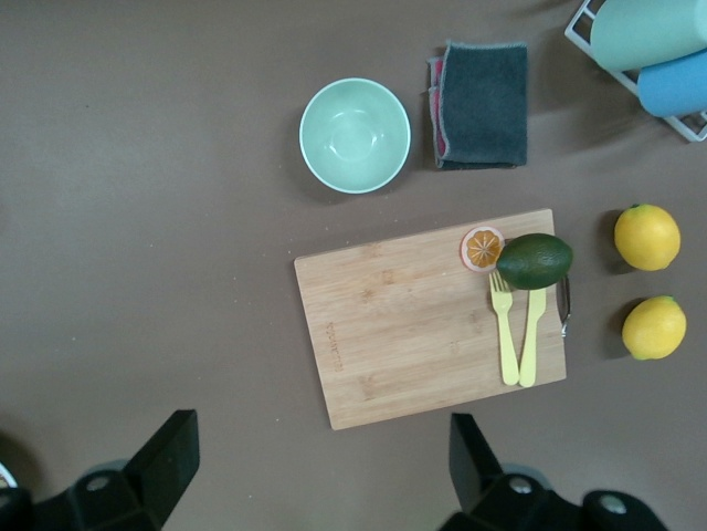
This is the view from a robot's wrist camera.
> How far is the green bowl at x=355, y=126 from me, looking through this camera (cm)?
~49.7cm
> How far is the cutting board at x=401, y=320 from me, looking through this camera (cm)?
~54.9cm
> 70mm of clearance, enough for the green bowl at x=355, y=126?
no
